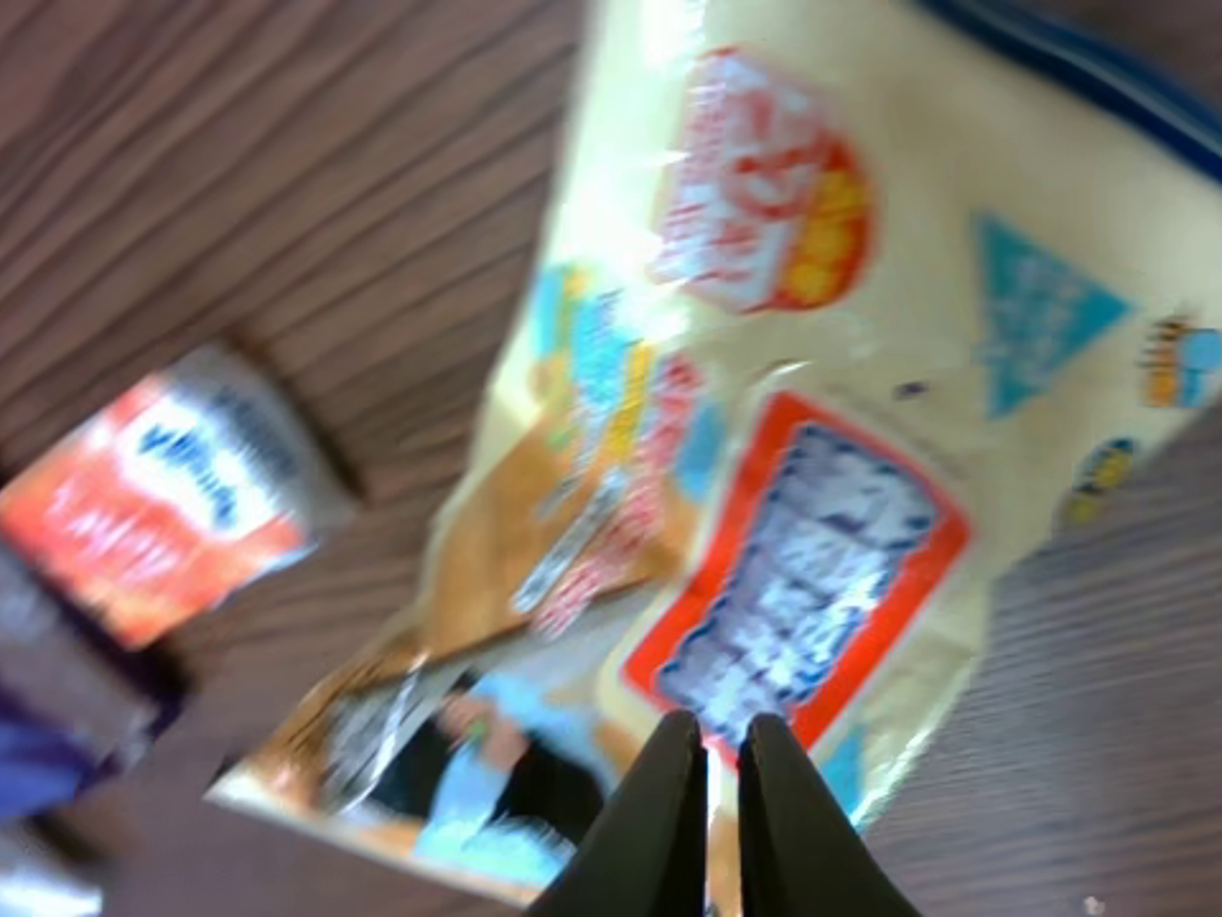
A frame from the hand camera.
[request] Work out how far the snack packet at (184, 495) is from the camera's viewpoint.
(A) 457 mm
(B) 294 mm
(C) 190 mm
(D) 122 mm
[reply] (C) 190 mm
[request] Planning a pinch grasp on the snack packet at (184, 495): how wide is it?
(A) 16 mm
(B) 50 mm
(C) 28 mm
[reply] (B) 50 mm
